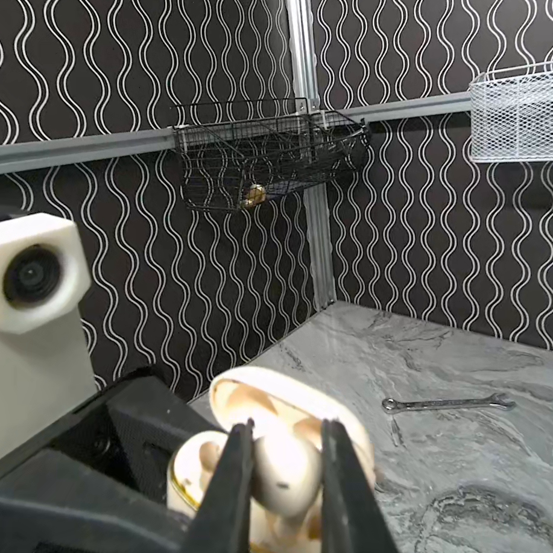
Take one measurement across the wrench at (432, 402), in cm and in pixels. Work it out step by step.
Real span ~ 18.0 cm
Opposite edges: (381, 404), (513, 401)
Span in pixels = sqrt((513 - 381)**2 + (404 - 401)**2) = 132 px
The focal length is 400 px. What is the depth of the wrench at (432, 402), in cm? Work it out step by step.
Distance = focal length * real span / span in pixels = 400 * 18.0 / 132 = 54.5 cm
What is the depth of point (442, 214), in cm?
78.1
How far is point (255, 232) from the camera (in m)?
0.822
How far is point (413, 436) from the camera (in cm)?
52.2
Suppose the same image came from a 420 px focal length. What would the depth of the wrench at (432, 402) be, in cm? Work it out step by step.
Distance = focal length * real span / span in pixels = 420 * 18.0 / 132 = 57.3 cm
